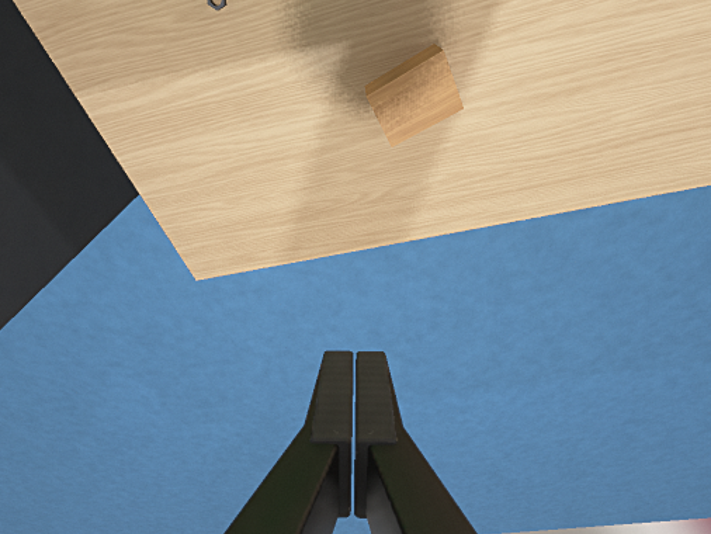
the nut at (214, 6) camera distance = 27.5cm
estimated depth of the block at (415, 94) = 28.5cm
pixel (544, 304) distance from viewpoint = 153.3cm
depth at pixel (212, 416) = 207.7cm
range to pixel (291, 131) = 34.0cm
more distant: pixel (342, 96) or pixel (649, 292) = pixel (649, 292)
